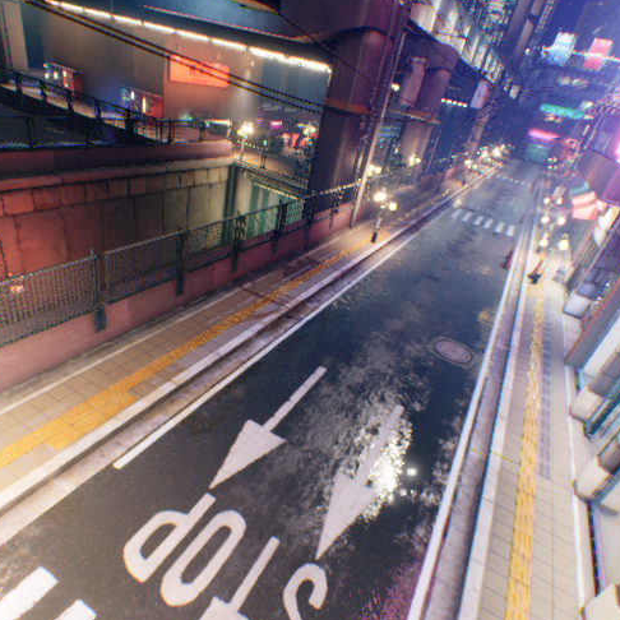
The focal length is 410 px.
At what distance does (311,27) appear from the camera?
18206 millimetres

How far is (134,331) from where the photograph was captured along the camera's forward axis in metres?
9.67

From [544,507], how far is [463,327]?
23.6 ft

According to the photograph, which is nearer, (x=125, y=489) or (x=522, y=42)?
(x=125, y=489)

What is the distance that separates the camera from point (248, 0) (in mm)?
17037

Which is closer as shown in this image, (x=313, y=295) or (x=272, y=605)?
(x=272, y=605)

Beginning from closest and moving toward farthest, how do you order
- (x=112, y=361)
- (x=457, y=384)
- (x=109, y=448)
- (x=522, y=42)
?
1. (x=109, y=448)
2. (x=112, y=361)
3. (x=457, y=384)
4. (x=522, y=42)

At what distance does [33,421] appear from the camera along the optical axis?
6969 mm

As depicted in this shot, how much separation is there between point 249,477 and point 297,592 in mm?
2035

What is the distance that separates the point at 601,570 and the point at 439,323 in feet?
27.2

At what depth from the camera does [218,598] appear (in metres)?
5.35

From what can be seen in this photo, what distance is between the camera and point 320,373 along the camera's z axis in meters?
10.2

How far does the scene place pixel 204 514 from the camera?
6.35 m

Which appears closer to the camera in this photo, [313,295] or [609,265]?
[313,295]

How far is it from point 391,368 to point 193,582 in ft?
23.2

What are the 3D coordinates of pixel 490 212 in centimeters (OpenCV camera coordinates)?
(1393, -743, 3208)

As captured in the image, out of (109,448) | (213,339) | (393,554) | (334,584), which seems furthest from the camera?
(213,339)

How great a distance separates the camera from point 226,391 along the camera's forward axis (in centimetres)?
891

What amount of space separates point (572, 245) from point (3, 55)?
44.1m

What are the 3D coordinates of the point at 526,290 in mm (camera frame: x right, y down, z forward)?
(9398, -802, 17875)

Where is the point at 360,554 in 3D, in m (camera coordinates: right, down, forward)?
(0.80, 3.90, 6.29)

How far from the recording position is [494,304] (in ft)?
53.6

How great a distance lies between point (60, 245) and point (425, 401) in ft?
58.0
